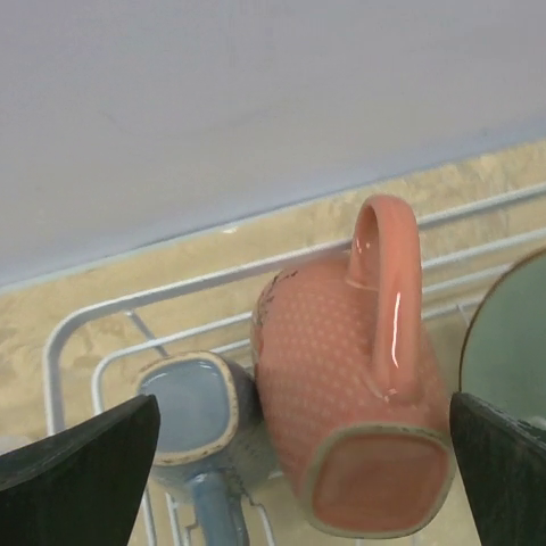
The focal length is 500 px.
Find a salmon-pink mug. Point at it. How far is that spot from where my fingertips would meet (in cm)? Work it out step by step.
Where the fingertips would meet: at (301, 401), depth ≈ 14.6 cm
Salmon-pink mug: at (352, 389), depth ≈ 15.9 cm
Forward = object depth − fingertip depth = 15.9 − 14.6 = 1.3 cm
Right of the fingertips ≈ 1.6 cm
Down from the fingertips ≈ -0.1 cm
Total distance = √(forward² + right² + down²) = √(1.3² + 1.6² + (-0.1)²) = 2.1 cm
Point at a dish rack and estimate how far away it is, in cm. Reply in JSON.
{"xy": [506, 199], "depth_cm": 35.4}
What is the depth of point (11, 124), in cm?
24.5
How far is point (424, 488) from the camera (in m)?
0.16
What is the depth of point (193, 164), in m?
0.31
